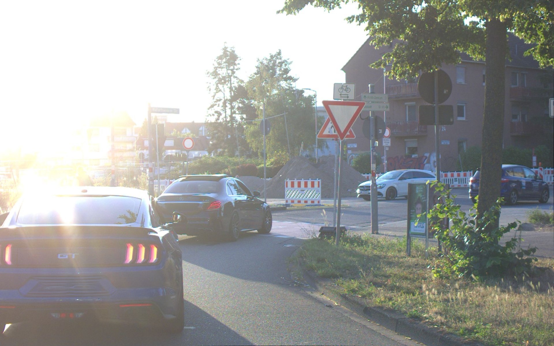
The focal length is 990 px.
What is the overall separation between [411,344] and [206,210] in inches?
462

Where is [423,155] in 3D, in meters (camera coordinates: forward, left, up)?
(74.95, -11.22, 1.04)

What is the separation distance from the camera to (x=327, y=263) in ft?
49.8

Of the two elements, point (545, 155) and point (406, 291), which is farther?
point (545, 155)

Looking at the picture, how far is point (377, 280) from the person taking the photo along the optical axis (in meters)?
12.4

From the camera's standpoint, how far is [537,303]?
34.5 ft

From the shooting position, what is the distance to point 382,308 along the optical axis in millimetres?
10117

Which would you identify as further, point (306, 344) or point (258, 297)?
point (258, 297)

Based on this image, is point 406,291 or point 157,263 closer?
point 157,263

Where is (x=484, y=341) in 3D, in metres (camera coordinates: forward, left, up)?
(8.09, -1.71, -1.40)

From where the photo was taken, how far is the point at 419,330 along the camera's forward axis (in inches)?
355

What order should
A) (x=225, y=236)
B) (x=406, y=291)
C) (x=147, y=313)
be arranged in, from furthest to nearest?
(x=225, y=236) > (x=406, y=291) > (x=147, y=313)

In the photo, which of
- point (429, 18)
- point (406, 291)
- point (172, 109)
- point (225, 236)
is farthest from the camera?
point (172, 109)

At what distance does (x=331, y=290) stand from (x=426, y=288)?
119 centimetres

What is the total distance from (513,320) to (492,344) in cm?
118

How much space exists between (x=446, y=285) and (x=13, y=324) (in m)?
5.83

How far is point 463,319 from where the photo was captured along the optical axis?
9.24m

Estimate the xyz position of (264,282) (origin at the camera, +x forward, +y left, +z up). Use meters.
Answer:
(13.85, 0.15, -1.57)

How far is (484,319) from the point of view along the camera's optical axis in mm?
9285

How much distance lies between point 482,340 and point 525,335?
0.40 metres

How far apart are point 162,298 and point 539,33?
10.5 m

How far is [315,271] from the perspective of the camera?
1410 cm

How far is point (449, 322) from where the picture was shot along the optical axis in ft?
30.2
